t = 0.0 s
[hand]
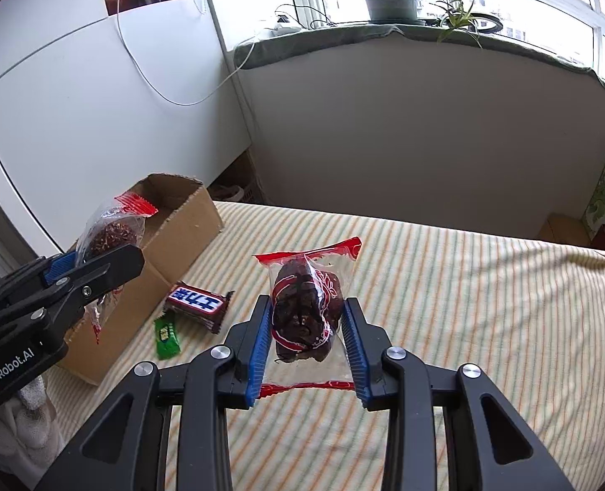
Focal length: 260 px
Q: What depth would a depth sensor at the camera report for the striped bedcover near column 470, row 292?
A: 18.4 centimeters
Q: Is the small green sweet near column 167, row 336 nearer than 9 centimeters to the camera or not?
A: no
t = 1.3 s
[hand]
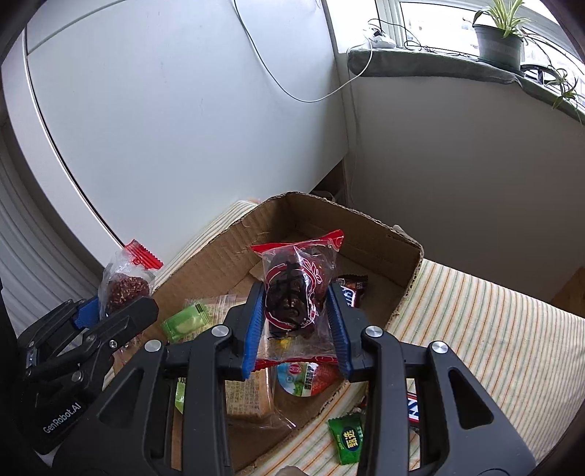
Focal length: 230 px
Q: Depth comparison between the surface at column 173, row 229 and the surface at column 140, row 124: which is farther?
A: the surface at column 173, row 229
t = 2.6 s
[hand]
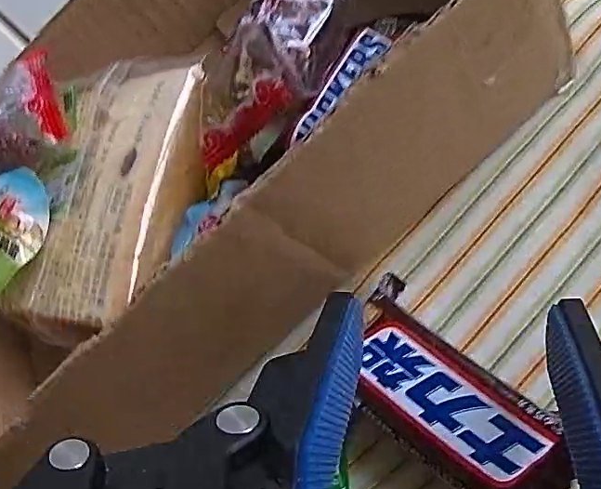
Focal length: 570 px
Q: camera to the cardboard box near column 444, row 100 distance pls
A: 13.2 centimeters
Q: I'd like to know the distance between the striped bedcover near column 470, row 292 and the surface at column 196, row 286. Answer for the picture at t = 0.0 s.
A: 26.6 centimeters
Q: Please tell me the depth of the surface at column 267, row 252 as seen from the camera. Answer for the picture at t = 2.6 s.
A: 13.8 centimeters
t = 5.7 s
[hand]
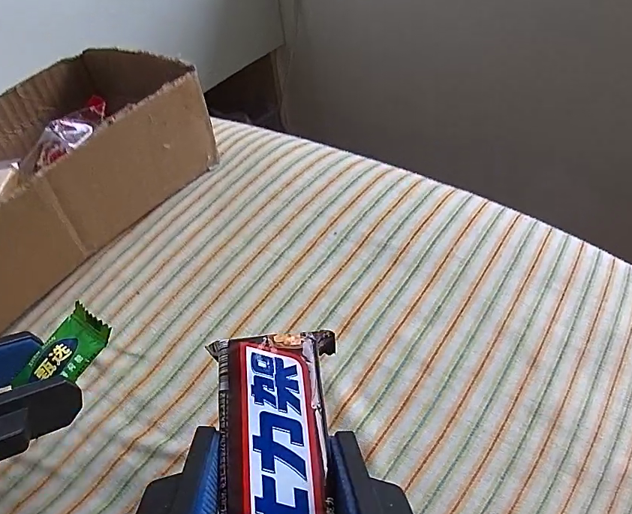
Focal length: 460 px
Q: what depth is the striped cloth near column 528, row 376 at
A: 16.8 centimeters
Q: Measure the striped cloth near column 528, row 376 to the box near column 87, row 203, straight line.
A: 21.7 centimeters
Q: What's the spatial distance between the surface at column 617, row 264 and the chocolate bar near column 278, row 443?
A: 19.9 centimeters
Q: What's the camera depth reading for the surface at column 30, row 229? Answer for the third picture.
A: 19.0 centimeters
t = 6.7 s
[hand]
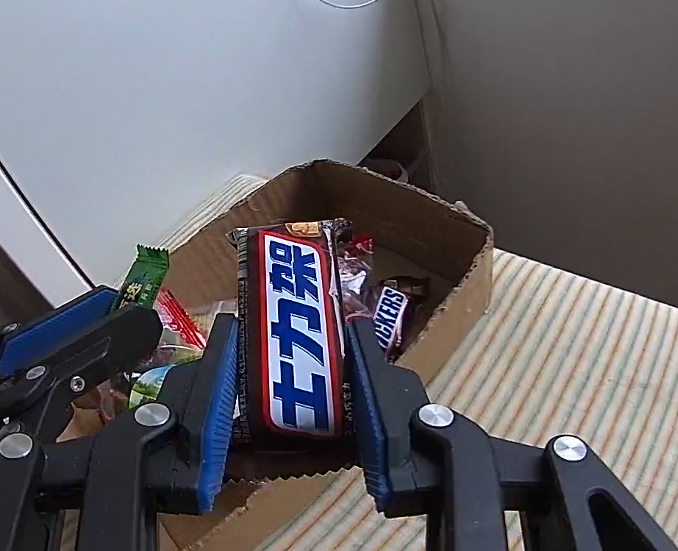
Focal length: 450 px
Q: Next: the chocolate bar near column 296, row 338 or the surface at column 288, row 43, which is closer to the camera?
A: the chocolate bar near column 296, row 338
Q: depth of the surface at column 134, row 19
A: 31.5 centimeters
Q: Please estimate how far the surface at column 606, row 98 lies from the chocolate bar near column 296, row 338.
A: 64.5 centimeters
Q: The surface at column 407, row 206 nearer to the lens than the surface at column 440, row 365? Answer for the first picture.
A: no
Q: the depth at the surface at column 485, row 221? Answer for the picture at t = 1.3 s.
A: 48.2 centimeters
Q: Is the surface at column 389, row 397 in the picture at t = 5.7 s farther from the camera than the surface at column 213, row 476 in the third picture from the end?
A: yes
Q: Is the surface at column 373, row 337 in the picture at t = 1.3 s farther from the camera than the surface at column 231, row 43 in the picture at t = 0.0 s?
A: no
